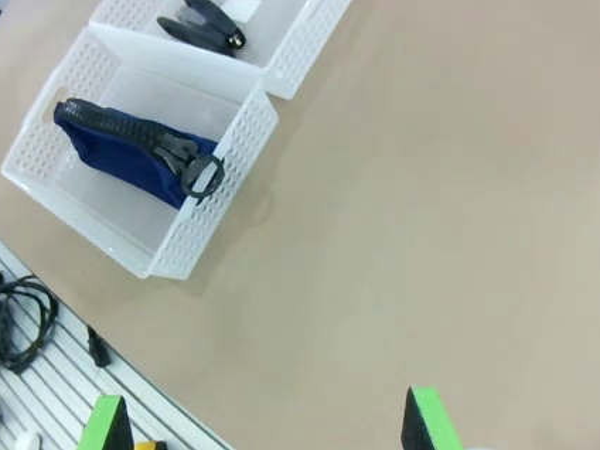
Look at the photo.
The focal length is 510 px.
Pixel (211, 48) further away than pixel (534, 0)?
Yes
Give an estimate of the distance between pixel (371, 55) and pixel (310, 396). [centimeters]
Roughly 33.8 cm
dist pixel (391, 265) to pixel (378, 362) (centimeters)?
Roughly 8.4 cm
How far does pixel (378, 362) lie from the point of view of this shot (centimeters)?
Roughly 41.9 cm
Work out how far pixel (149, 234) is from the camera's viewpoint. [centimeters]
Roughly 53.7 cm
What's the spatial distance between pixel (149, 234) and pixel (211, 48) (centimeters)?
Roughly 22.4 cm
Pixel (310, 396) closer than 20 cm to the lens?
No
